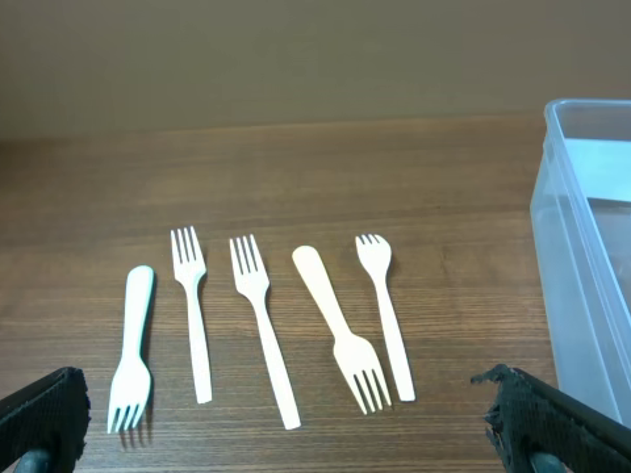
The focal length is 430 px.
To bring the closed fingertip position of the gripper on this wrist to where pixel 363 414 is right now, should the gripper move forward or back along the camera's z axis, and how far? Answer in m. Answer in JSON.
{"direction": "forward", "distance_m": 0.163}

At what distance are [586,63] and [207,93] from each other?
49.6cm

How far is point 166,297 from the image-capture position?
1.125 ft

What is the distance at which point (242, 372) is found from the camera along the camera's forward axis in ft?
0.93

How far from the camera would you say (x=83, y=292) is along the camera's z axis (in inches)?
13.85

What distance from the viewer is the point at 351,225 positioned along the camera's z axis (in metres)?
0.41

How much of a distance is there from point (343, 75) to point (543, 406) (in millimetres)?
546

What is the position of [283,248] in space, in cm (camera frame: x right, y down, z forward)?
(-3.0, 1.1, 38.6)

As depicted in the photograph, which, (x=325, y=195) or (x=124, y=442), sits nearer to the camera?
(x=124, y=442)

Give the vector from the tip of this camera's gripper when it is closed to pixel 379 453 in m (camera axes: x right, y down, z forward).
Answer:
(0.041, 0.088, 0.144)

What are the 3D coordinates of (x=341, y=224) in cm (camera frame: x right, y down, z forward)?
(2.4, -1.2, 41.1)

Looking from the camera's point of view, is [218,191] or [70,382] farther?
[218,191]

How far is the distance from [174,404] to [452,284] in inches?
8.76

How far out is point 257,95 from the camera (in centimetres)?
58.5

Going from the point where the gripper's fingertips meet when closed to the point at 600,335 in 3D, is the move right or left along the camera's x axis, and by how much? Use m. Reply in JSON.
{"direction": "right", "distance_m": 0.139}

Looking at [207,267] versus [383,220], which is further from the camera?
[383,220]

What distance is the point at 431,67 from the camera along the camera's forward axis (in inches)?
22.00

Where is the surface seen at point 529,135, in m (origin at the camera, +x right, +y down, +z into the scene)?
(0.263, -0.124, 0.537)

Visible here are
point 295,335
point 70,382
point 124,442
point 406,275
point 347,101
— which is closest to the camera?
point 70,382

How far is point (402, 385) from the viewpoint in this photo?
0.27 m

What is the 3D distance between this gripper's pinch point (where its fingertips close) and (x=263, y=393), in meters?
0.19

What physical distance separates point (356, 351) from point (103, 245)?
0.27m

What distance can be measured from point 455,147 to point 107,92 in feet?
1.56

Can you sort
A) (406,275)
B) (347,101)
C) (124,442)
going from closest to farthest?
(124,442) → (406,275) → (347,101)

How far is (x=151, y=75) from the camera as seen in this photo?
0.57 m

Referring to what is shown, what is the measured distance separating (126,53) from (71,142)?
15.6cm

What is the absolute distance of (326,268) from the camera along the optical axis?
0.36 meters
